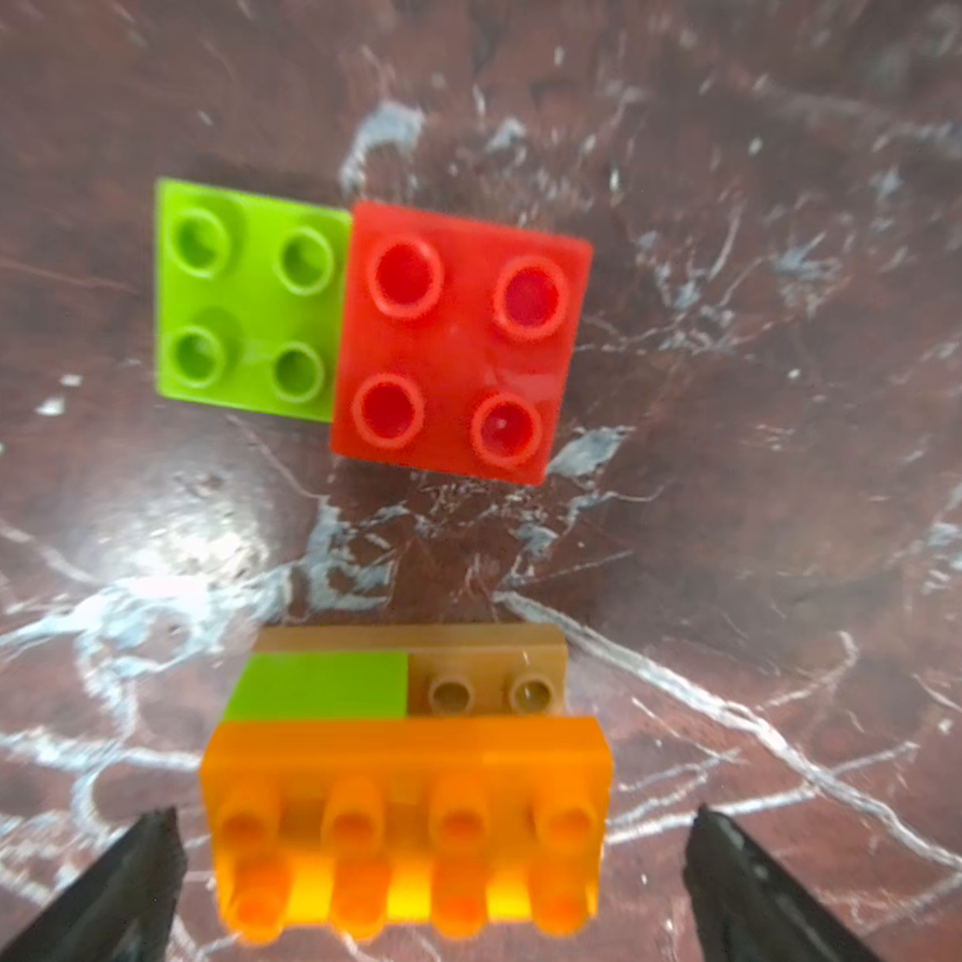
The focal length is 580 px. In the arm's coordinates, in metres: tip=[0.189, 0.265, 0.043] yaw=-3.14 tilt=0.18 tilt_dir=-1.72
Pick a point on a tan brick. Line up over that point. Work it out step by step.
Tan brick: at (490, 691)
Spot straight below the gripper: (433, 840)
Error right in the picture: about 0.011 m
Error up in the picture: about 0.011 m
Picture right, in the arm's axes = (cos(yaw), sin(yaw)) = (cos(-3.14), sin(-3.14)) = (-1.000, -0.002)
Picture up, in the arm's axes = (-sin(yaw), cos(yaw)) = (0.002, -1.000)
Move = error right * picture right + error up * picture up = 0.011 * (-1.000, -0.002) + 0.011 * (0.002, -1.000) = (-0.011, -0.011) m
Target = tip + move = (0.189, 0.265) + (-0.011, -0.011) = (0.178, 0.254) m
Distance to move = sqrt((-0.011)^2 + (-0.011)^2) = 0.016 m
Lined up before the move (within 0.02 m)? 0.016 < 0.02, so yes
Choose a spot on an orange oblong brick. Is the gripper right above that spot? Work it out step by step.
Orange oblong brick: at (405, 764)
Spot straight below the gripper: (433, 840)
Error right in the picture: about -0.005 m
Error up in the picture: about 0.015 m
Picture right, in the arm's axes = (cos(yaw), sin(yaw)) = (cos(-3.14), sin(-3.14)) = (-1.000, -0.002)
Picture up, in the arm's axes = (-sin(yaw), cos(yaw)) = (0.002, -1.000)
Move = error right * picture right + error up * picture up = -0.005 * (-1.000, -0.002) + 0.015 * (0.002, -1.000) = (0.005, -0.015) m
Target = tip + move = (0.189, 0.265) + (0.005, -0.015) = (0.194, 0.250) m
Distance to move = sqrt(0.005^2 + (-0.015)^2) = 0.016 m
Lined up (within 0.02 m)? 0.016 < 0.02, so yes
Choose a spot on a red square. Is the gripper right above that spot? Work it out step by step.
Red square: at (465, 340)
Spot straight below the gripper: (433, 840)
Error right in the picture: about 0.003 m
Error up in the picture: about 0.074 m
Picture right, in the arm's axes = (cos(yaw), sin(yaw)) = (cos(-3.14), sin(-3.14)) = (-1.000, -0.002)
Picture up, in the arm's axes = (-sin(yaw), cos(yaw)) = (0.002, -1.000)
Move = error right * picture right + error up * picture up = 0.003 * (-1.000, -0.002) + 0.074 * (0.002, -1.000) = (-0.003, -0.074) m
Target = tip + move = (0.189, 0.265) + (-0.003, -0.074) = (0.186, 0.191) m
Distance to move = sqrt((-0.003)^2 + (-0.074)^2) = 0.074 m
Lined up (within 0.02 m)? 0.074 >= 0.02, so no
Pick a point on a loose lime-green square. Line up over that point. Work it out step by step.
Loose lime-green square: at (242, 297)
Spot straight below the gripper: (433, 840)
Error right in the picture: about -0.031 m
Error up in the picture: about 0.079 m
Picture right, in the arm's axes = (cos(yaw), sin(yaw)) = (cos(-3.14), sin(-3.14)) = (-1.000, -0.002)
Picture up, in the arm's axes = (-sin(yaw), cos(yaw)) = (0.002, -1.000)
Move = error right * picture right + error up * picture up = -0.031 * (-1.000, -0.002) + 0.079 * (0.002, -1.000) = (0.031, -0.079) m
Target = tip + move = (0.189, 0.265) + (0.031, -0.079) = (0.220, 0.186) m
Distance to move = sqrt(0.031^2 + (-0.079)^2) = 0.085 m
Lined up before the move (within 0.02 m)? 0.085 >= 0.02, so no
